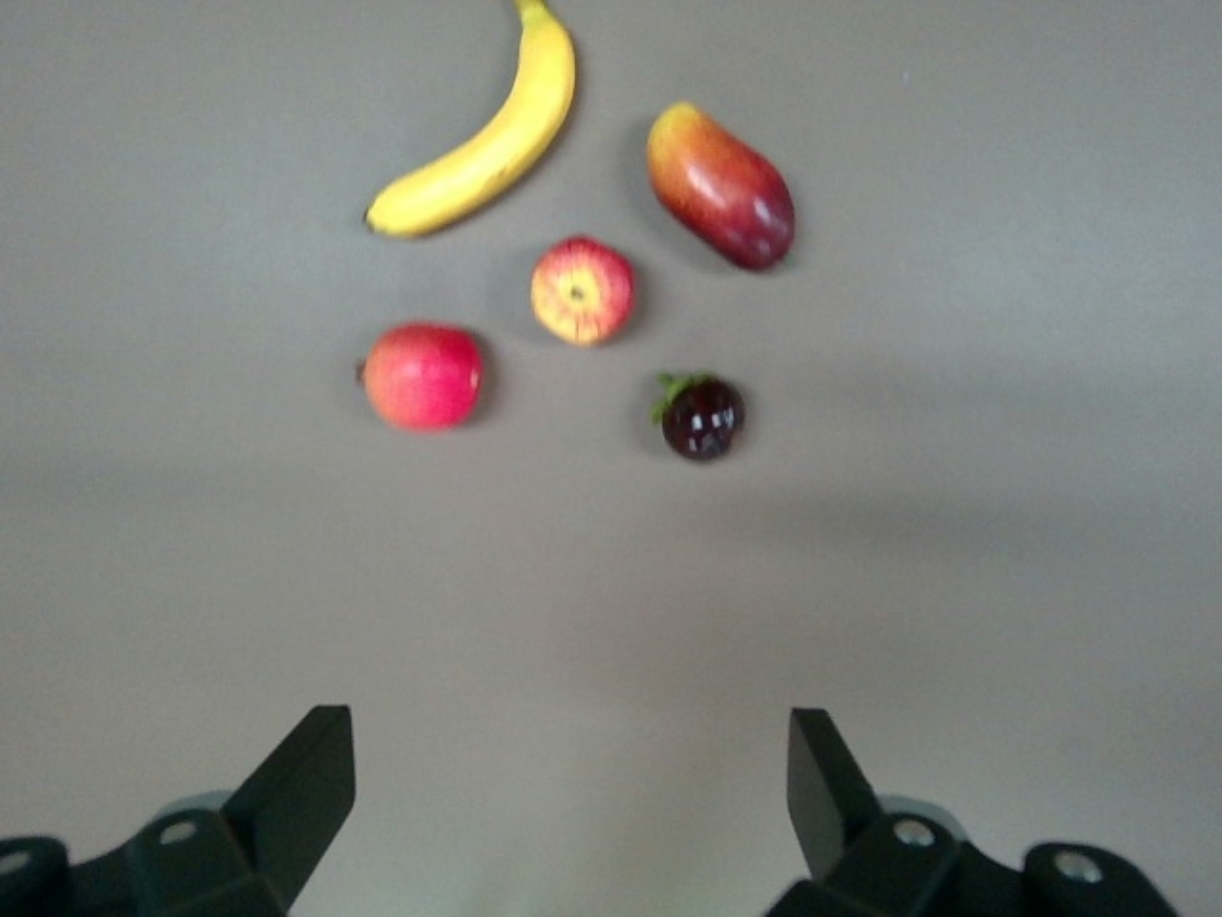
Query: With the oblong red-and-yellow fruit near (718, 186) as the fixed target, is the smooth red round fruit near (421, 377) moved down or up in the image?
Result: up
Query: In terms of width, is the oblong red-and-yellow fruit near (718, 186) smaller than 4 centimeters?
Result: no
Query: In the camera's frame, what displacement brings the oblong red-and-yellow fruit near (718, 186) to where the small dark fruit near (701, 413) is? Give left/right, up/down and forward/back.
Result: left 0.7 centimeters, then down 14.0 centimeters, then forward 3.8 centimeters
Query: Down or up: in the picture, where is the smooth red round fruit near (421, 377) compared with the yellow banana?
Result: down
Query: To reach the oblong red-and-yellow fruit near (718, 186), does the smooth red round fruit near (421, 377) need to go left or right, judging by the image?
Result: right
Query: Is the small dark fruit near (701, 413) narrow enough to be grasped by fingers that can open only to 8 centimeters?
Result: yes
